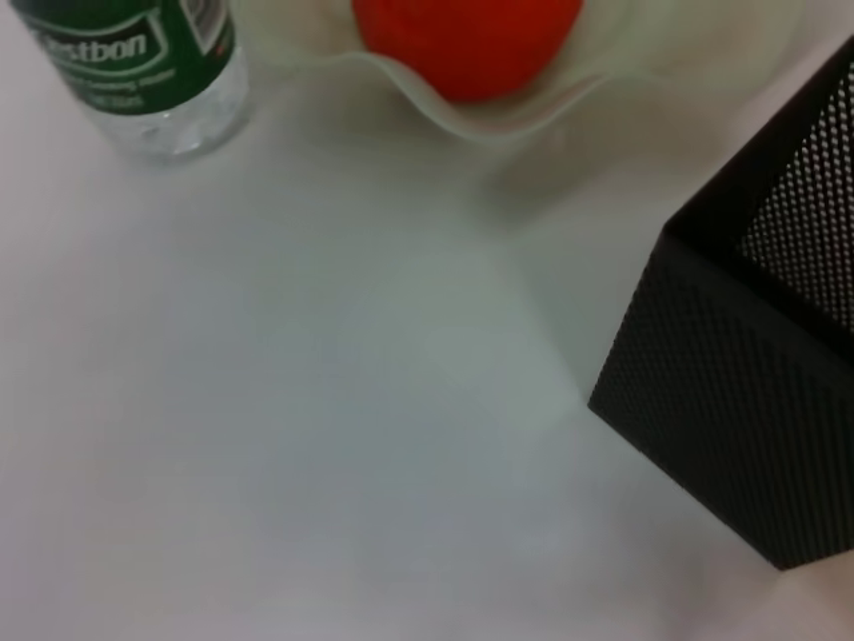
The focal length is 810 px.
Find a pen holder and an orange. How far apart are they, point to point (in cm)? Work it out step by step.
Pen holder: pixel (749, 386), depth ≈ 17.1 cm
Orange: pixel (467, 40), depth ≈ 25.7 cm
Difference across the image ≈ 11.7 cm
Depth difference = 25.7 - 17.1 = 8.6 cm
Distance = √(difference across the image² + depth difference²) = √(11.7² + 8.6²) = 14.5 cm
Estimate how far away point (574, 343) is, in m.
0.260
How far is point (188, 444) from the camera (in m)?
0.253
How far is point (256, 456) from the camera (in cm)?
25.0
